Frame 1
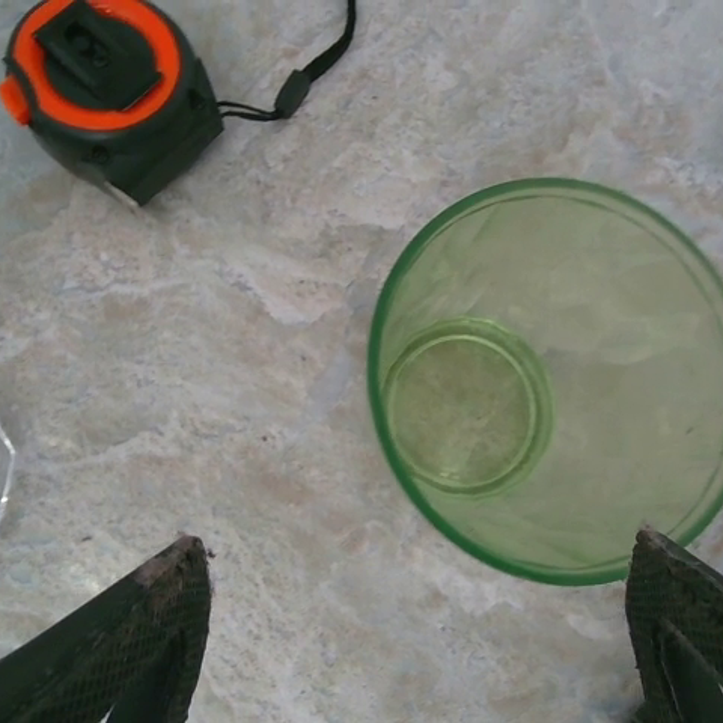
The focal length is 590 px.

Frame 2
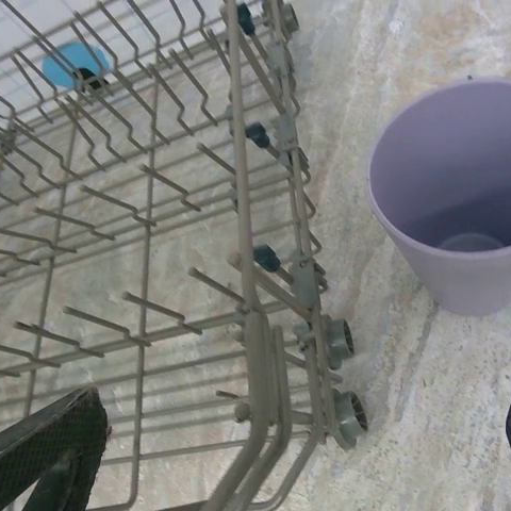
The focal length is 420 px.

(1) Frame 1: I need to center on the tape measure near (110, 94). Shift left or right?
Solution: Left for the tape measure near (110, 94).
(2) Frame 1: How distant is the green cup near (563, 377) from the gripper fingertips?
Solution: About 13.4 cm.
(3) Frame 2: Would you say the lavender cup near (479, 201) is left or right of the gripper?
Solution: The lavender cup near (479, 201)? right.
